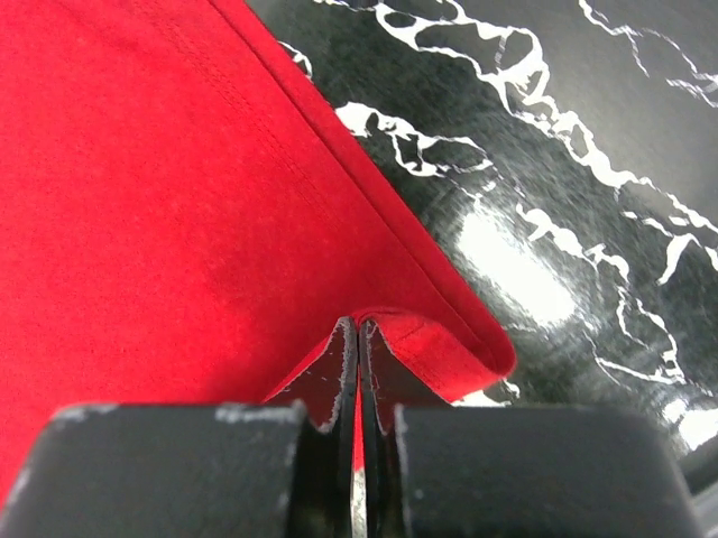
Quick one: depth of the spot at column 159, row 118 in millimetres?
Approximately 212 mm
Between the spot at column 572, row 18 and the spot at column 637, row 126, how far is it in millimetres?
Approximately 52 mm
The spot at column 696, row 279 and the spot at column 141, row 267: which is further from the camera?
The spot at column 141, row 267
